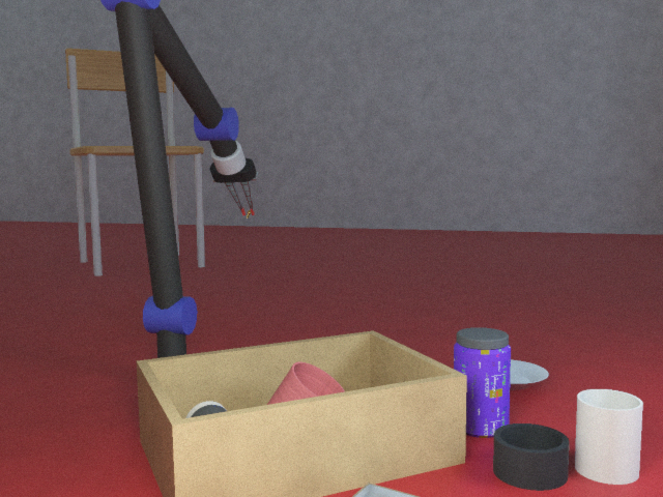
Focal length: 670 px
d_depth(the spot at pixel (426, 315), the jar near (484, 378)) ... 31 inches
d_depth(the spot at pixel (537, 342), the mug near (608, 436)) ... 26 inches
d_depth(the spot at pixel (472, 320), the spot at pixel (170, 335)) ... 19 inches
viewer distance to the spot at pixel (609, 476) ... 32 inches
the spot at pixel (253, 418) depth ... 30 inches
